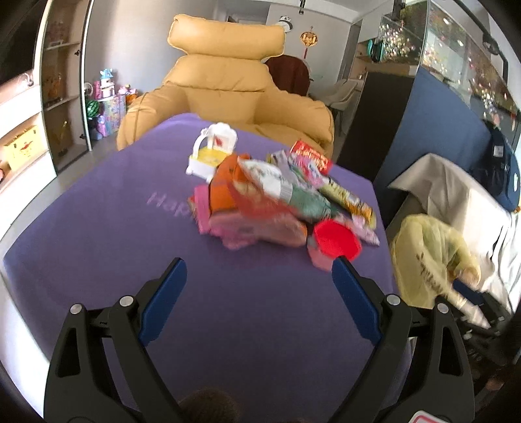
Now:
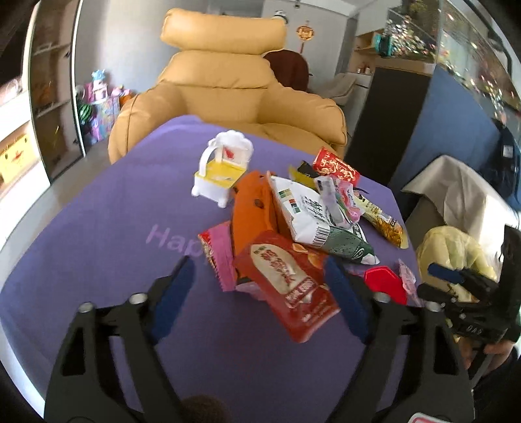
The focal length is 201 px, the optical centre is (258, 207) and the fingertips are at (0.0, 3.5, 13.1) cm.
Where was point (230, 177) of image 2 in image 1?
[217, 159]
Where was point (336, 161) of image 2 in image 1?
[310, 151]
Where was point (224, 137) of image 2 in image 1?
[215, 128]
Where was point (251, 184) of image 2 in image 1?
[230, 163]
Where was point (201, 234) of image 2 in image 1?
[189, 198]
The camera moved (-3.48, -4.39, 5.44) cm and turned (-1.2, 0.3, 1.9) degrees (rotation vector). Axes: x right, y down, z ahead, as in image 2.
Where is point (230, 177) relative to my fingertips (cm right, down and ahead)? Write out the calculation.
Same point in image 1: (217, 159)
Lens distortion: too large to triangulate
Depth ≈ 26.3 cm
Right of the camera = (x − centre x) × depth ÷ focal length = (230 − 258) × 26.3 ÷ 201 = -3.7 cm
Down from the camera = (y − centre y) × depth ÷ focal length = (177 − 207) × 26.3 ÷ 201 = -3.9 cm
From the fingertips = (right, down, depth) − fingertips = (-3.7, -3.9, 26.3) − (0.0, 3.5, 13.1) = (-3.7, -7.4, 13.2) cm
Between the fingers? no
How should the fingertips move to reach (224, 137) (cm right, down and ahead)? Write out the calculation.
Same point in image 1: (215, 128)
Lens distortion: too large to triangulate
Depth ≈ 26.4 cm
Right of the camera ≈ -4.7 cm
Down from the camera ≈ -9.9 cm
From the fingertips = (right, down, depth) − fingertips = (-4.7, -9.9, 26.4) − (0.0, 3.5, 13.1) = (-4.7, -13.4, 13.3) cm
Between the fingers? no
